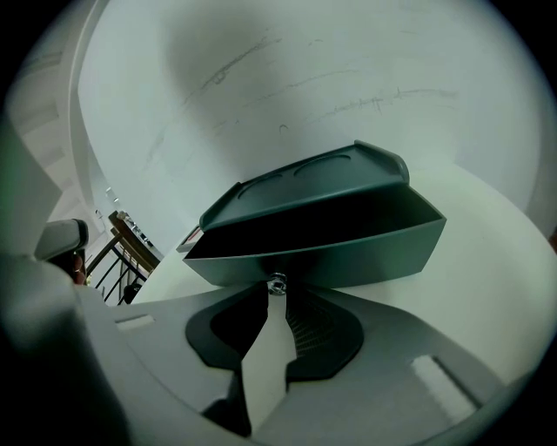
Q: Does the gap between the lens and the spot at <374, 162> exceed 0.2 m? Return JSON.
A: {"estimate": false}
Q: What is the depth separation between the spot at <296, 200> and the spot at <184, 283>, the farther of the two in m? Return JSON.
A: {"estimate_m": 0.09}
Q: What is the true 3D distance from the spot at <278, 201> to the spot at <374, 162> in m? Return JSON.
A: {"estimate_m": 0.12}
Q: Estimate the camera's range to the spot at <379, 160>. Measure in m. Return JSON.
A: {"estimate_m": 0.12}
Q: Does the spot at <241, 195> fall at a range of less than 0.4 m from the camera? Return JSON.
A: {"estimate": true}
